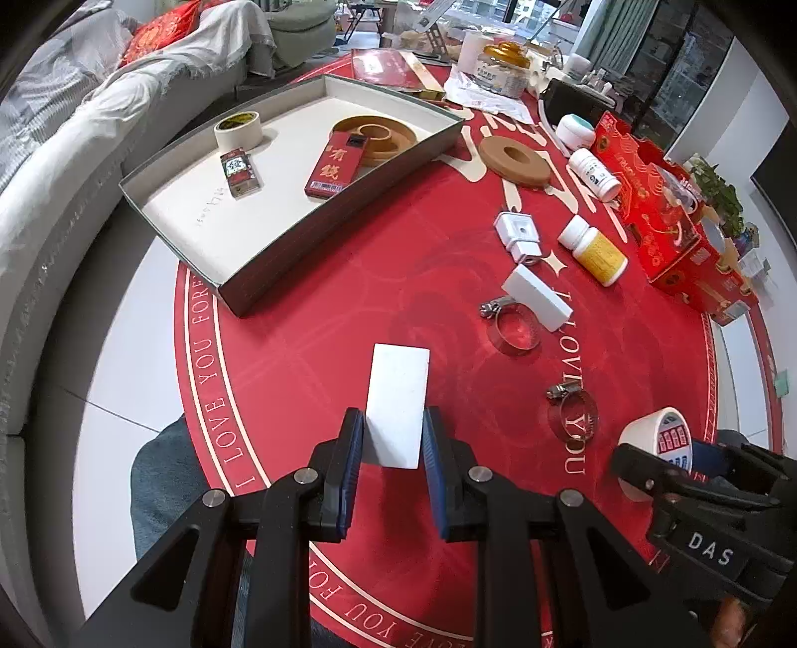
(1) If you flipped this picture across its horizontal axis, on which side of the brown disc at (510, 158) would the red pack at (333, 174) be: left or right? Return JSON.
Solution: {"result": "left"}
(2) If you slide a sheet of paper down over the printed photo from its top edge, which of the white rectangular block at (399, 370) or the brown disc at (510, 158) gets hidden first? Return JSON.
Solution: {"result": "the brown disc"}
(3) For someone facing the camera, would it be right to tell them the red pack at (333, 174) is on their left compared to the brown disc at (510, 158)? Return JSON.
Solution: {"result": "no"}
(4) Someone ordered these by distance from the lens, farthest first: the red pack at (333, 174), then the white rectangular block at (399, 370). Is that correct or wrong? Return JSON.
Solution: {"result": "correct"}
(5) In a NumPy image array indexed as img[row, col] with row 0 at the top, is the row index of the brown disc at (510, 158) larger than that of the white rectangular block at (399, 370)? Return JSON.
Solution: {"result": "no"}
